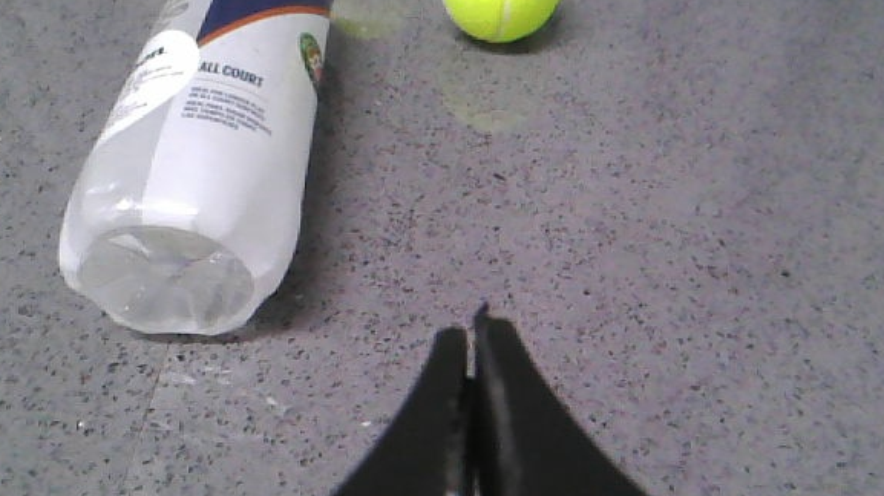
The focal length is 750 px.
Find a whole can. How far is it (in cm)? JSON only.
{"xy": [180, 233], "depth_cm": 23.9}
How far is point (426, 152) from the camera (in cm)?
36.0
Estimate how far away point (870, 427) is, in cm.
26.0
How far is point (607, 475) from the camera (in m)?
0.074
